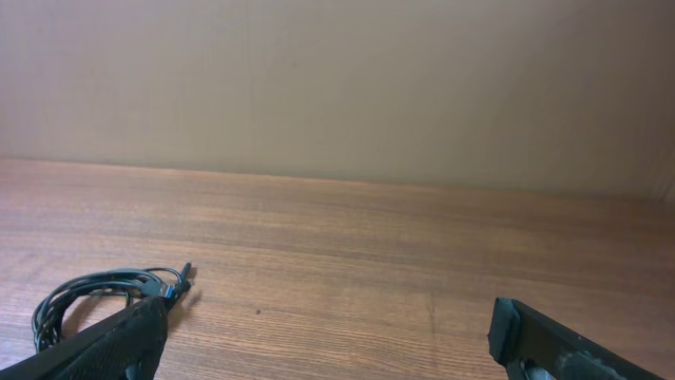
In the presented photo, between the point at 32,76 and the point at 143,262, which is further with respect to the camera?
the point at 32,76

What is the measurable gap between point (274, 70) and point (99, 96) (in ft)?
1.135

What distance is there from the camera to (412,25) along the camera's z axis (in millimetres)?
532

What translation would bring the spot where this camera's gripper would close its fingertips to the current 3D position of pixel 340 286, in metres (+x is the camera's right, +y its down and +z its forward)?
(0.007, 0.073, 0.284)

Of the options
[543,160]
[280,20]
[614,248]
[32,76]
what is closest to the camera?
[614,248]

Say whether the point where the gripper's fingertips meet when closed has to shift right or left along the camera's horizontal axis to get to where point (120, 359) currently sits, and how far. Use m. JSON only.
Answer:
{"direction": "left", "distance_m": 0.047}

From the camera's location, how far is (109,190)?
0.579 meters

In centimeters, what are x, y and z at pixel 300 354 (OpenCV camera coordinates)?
(-3.0, 14.5, 29.9)

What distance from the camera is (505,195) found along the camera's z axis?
59.2cm

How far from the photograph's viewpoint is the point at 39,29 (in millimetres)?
597

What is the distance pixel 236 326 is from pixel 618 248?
49.7cm

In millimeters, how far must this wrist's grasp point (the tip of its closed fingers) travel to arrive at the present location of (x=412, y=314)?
277

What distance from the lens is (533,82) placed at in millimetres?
546

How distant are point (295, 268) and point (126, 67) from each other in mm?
498

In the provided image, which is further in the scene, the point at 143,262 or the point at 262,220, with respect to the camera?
the point at 262,220

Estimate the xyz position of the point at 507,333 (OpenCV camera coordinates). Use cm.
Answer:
(4.6, 3.8, 8.9)

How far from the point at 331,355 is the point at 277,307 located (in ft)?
0.258

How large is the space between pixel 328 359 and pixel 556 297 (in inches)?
10.25

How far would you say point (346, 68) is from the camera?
0.569 m

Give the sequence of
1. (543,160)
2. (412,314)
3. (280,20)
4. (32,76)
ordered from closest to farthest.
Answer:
1. (412,314)
2. (280,20)
3. (543,160)
4. (32,76)

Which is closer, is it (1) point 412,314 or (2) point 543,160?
(1) point 412,314

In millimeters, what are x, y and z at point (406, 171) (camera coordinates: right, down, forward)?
(134, -33, 633)

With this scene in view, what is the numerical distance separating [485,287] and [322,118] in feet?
1.246

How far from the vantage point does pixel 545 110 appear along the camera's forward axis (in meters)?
0.561

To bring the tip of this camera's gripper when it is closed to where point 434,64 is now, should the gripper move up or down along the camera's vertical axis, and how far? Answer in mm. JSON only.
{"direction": "up", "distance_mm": 236}

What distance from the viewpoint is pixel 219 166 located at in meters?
0.672

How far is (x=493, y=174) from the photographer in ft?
2.025
